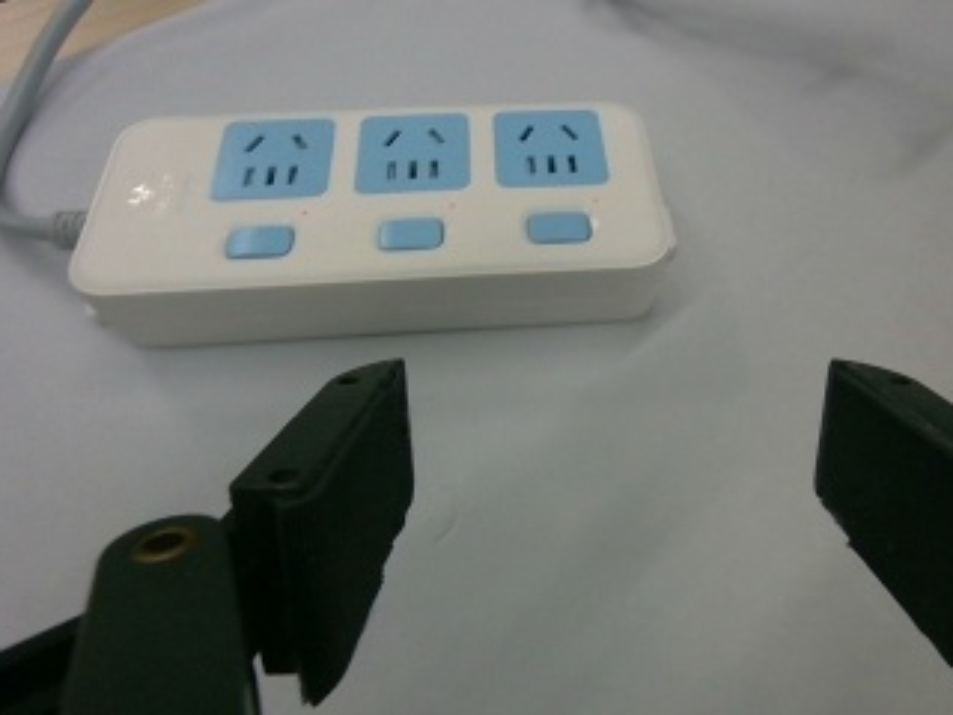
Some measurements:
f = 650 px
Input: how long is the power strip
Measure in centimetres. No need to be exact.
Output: 17
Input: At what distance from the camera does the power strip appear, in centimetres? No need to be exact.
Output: 19
